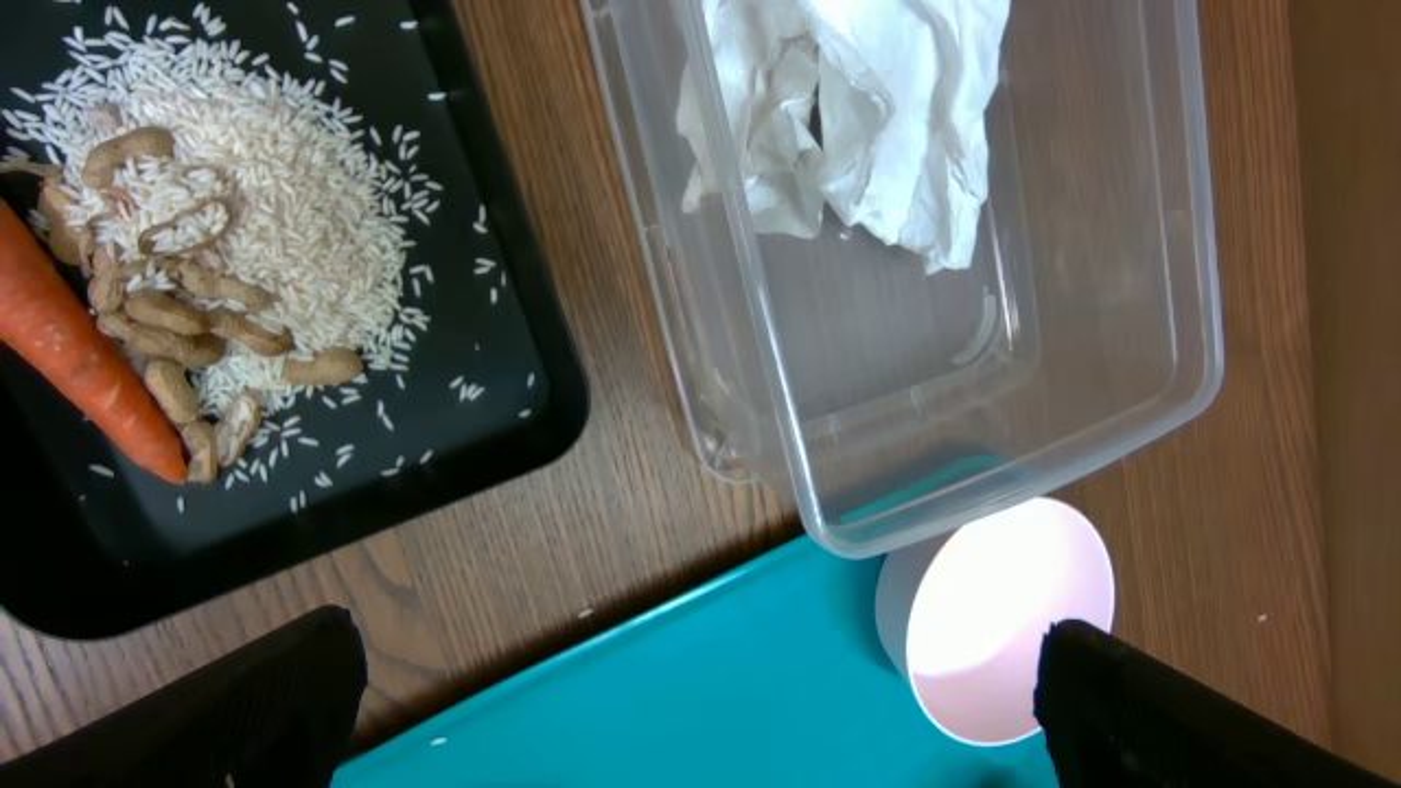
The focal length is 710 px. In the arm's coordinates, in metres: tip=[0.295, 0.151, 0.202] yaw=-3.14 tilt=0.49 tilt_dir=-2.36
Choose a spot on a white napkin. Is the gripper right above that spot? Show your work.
White napkin: at (902, 86)
Where the gripper would land: (520, 419)
Gap right in the picture: about 0.126 m
Gap up in the picture: about 0.125 m
Picture right, in the arm's axes = (cos(yaw), sin(yaw)) = (cos(-3.14), sin(-3.14)) = (-1.000, -0.002)
Picture up, in the arm's axes = (-sin(yaw), cos(yaw)) = (0.002, -1.000)
Move = gap right * picture right + gap up * picture up = 0.126 * (-1.000, -0.002) + 0.125 * (0.002, -1.000) = (-0.126, -0.125) m
Goal = tip + move = (0.295, 0.151) + (-0.126, -0.125) = (0.169, 0.026) m
Length of the move = sqrt((-0.126)^2 + (-0.125)^2) = 0.177 m
Lined up (within 0.02 m)? 0.177 >= 0.02, so no
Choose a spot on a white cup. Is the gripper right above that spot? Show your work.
White cup: at (979, 587)
Where the gripper would land: (520, 419)
Gap right in the picture: about 0.232 m
Gap up in the picture: about -0.097 m
Picture right, in the arm's axes = (cos(yaw), sin(yaw)) = (cos(-3.14), sin(-3.14)) = (-1.000, -0.002)
Picture up, in the arm's axes = (-sin(yaw), cos(yaw)) = (0.002, -1.000)
Move = gap right * picture right + gap up * picture up = 0.232 * (-1.000, -0.002) + (-0.097) * (0.002, -1.000) = (-0.232, 0.097) m
Goal = tip + move = (0.295, 0.151) + (-0.232, 0.097) = (0.063, 0.248) m
Length of the move = sqrt((-0.232)^2 + 0.097^2) = 0.251 m
Lined up (within 0.02 m)? 0.251 >= 0.02, so no
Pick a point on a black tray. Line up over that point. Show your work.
Black tray: at (114, 559)
Where the gripper would land: (520, 419)
Gap right in the picture: about -0.141 m
Gap up in the picture: about -0.044 m
Picture right, in the arm's axes = (cos(yaw), sin(yaw)) = (cos(-3.14), sin(-3.14)) = (-1.000, -0.002)
Picture up, in the arm's axes = (-sin(yaw), cos(yaw)) = (0.002, -1.000)
Move = gap right * picture right + gap up * picture up = -0.141 * (-1.000, -0.002) + (-0.044) * (0.002, -1.000) = (0.141, 0.044) m
Goal = tip + move = (0.295, 0.151) + (0.141, 0.044) = (0.436, 0.195) m
Length of the move = sqrt(0.141^2 + 0.044^2) = 0.148 m
Lined up already (within 0.02 m)? 0.148 >= 0.02, so no
